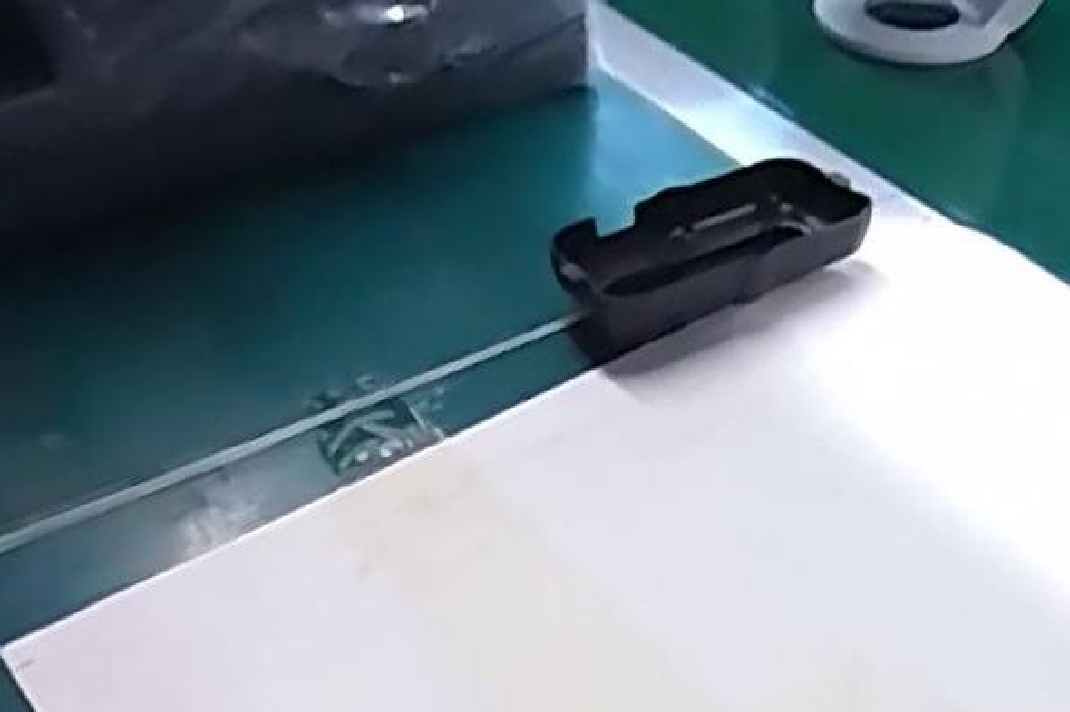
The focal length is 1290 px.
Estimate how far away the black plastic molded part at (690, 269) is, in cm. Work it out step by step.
Endpoints: (575, 315), (868, 197)
Physical span ≈ 11.0 cm
Apparent span = √((868 − 575)² + (315 − 197)²) = 316 px
Distance = focal length × physical span ÷ apparent span = 1290 × 11.0 ÷ 316 = 44.9 cm
